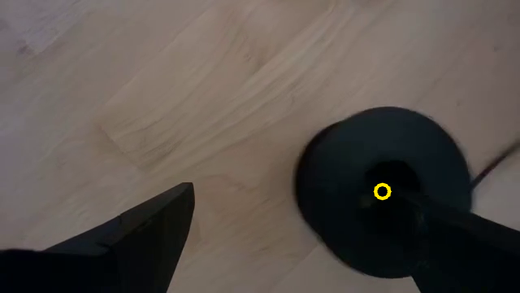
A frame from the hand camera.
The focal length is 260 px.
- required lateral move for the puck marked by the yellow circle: Right
